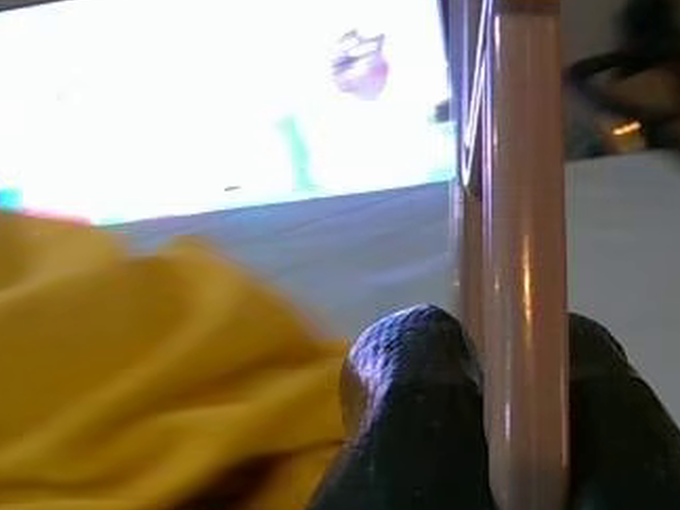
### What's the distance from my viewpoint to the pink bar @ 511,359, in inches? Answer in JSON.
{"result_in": 2.5}

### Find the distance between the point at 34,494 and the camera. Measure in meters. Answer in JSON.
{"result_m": 0.229}

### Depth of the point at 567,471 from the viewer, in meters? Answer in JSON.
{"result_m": 0.061}

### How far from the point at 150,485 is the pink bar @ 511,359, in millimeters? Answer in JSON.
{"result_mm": 182}

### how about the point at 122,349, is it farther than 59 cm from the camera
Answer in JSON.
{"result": false}

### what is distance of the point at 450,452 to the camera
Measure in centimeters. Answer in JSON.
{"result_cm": 6.2}

